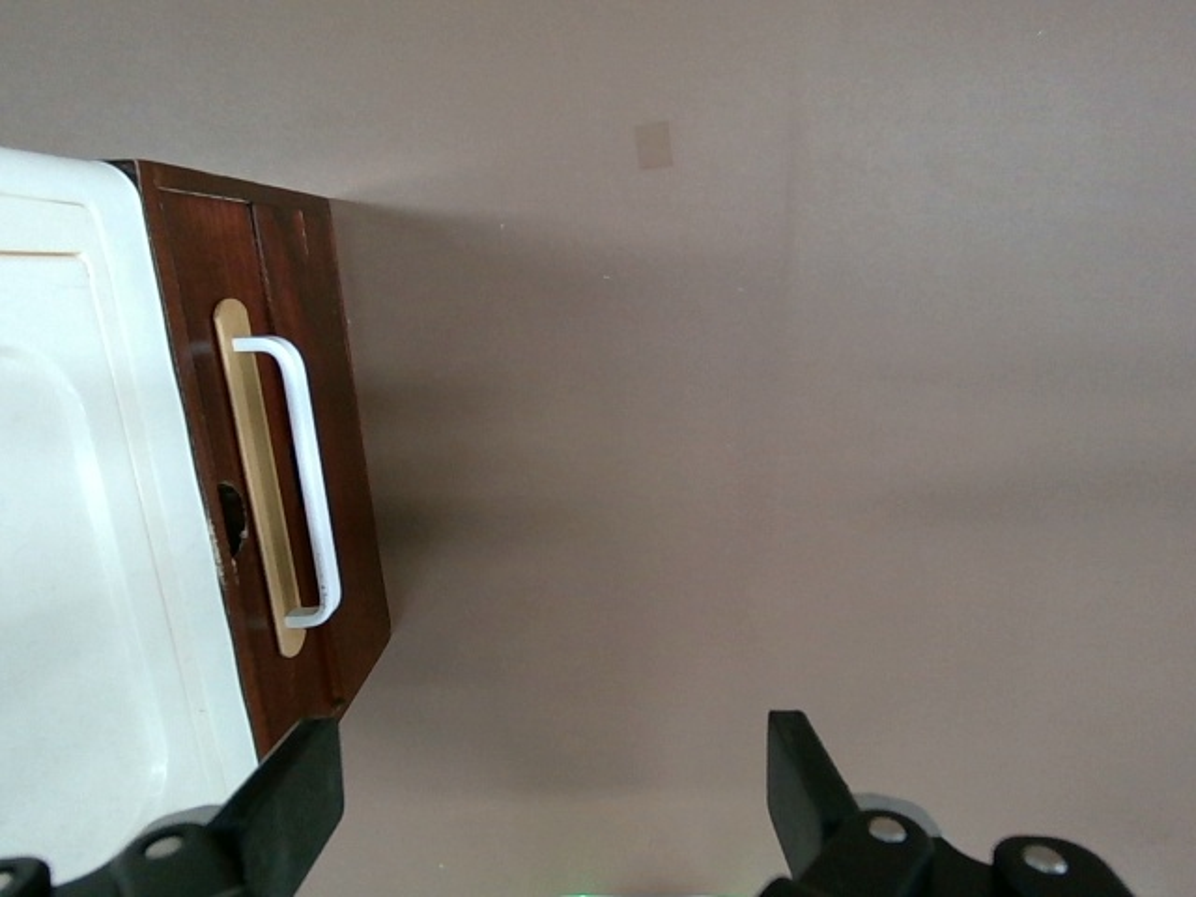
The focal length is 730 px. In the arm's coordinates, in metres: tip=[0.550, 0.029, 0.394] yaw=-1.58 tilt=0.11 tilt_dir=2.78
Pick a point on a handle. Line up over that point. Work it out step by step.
Handle: pixel (313, 486)
Going straight down, the gripper lands at: (604, 388)
Error right in the picture: about -0.158 m
Error up in the picture: about -0.026 m
Picture right, in the arm's axes = (cos(yaw), sin(yaw)) = (cos(-1.58), sin(-1.58)) = (-0.009, -1.000)
Picture up, in the arm's axes = (-sin(yaw), cos(yaw)) = (1.000, -0.009)
Move = error right * picture right + error up * picture up = -0.158 * (-0.009, -1.000) + (-0.026) * (1.000, -0.009) = (-0.025, 0.158) m
Goal = tip + move = (0.550, 0.029) + (-0.025, 0.158) = (0.525, 0.187) m
Distance to move = sqrt((-0.025)^2 + 0.158^2) = 0.160 m
Lined up already (within 0.02 m)? 0.160 >= 0.02, so no
